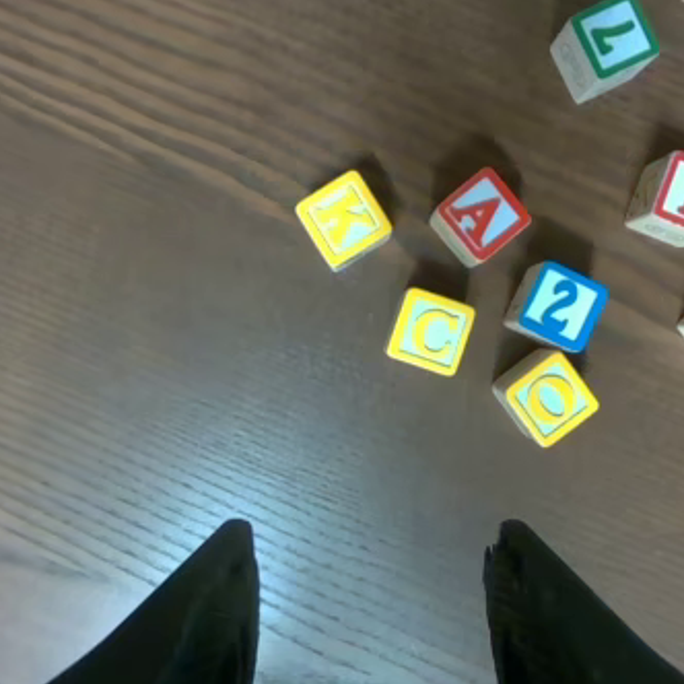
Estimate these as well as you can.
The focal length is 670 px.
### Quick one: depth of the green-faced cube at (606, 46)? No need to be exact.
28 cm

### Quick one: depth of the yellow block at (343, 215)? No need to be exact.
27 cm

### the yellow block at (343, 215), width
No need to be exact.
3 cm

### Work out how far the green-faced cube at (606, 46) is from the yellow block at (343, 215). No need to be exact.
13 cm

